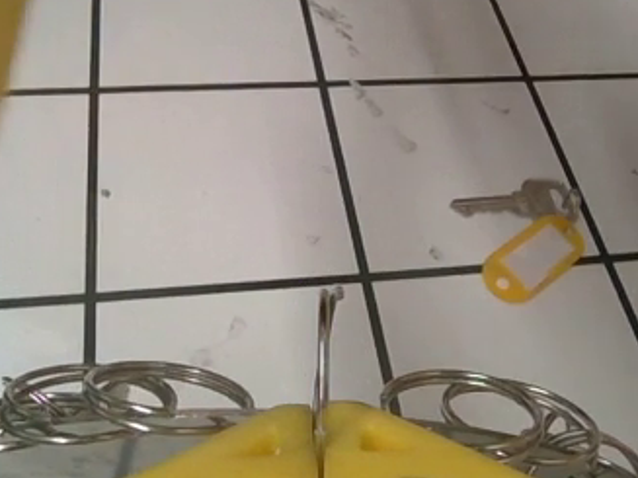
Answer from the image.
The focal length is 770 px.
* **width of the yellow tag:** 23mm
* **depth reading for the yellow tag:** 303mm
